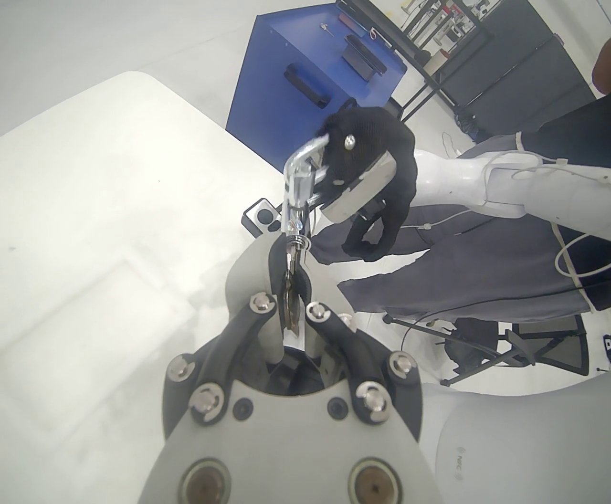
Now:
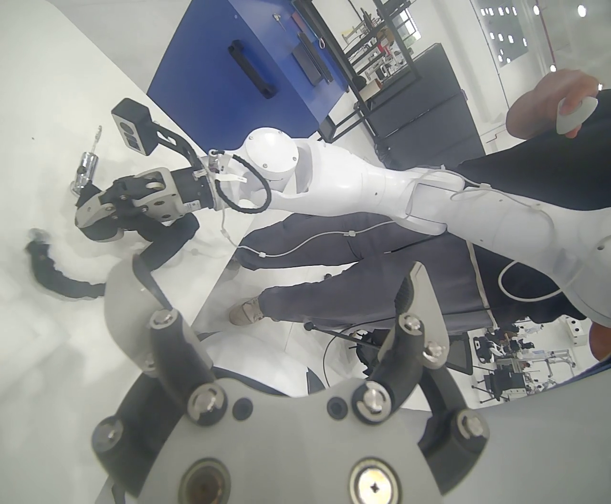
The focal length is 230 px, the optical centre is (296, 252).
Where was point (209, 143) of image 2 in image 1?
[278, 157]
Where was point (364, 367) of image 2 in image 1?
[455, 365]
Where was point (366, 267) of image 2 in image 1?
[437, 253]
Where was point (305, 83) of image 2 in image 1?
[358, 81]
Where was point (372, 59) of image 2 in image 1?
[440, 22]
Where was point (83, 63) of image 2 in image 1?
[180, 117]
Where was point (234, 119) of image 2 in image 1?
[296, 132]
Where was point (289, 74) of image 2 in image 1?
[340, 79]
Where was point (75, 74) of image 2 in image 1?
[177, 128]
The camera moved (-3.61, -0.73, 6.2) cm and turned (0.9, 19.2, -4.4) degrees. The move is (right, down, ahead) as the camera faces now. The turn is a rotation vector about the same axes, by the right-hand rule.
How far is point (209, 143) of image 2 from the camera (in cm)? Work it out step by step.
Match in image 1: (278, 157)
Lens distortion: small
With the camera's turn undone = (278, 157) rotated by (-0.9, -19.2, 4.4) degrees = (204, 149)
Disparity in y = 149 - 143 = 6 px, too small to triangulate
Estimated depth ≈ 68.7 cm
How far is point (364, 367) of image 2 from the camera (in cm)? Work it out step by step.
Match in image 1: (455, 365)
Lens distortion: too large to triangulate
Estimated depth ≈ 176.5 cm
